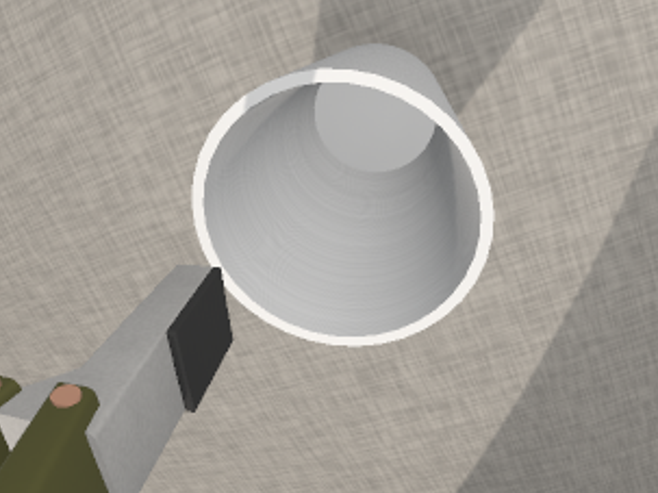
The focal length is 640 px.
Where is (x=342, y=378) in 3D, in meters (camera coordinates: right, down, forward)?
(0.005, 0.061, 0.292)

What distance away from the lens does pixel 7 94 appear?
0.833 feet

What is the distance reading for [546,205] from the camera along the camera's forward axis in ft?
0.777

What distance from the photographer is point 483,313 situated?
0.867ft

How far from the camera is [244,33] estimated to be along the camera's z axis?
225 millimetres

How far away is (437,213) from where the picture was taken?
0.617 ft

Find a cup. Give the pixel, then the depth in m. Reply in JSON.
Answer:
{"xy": [346, 200], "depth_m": 0.219}

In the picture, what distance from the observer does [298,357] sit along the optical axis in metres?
0.290

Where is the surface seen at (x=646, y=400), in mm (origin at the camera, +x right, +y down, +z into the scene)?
(148, 79, 276)

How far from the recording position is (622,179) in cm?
22.7

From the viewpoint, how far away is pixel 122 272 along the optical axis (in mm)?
285
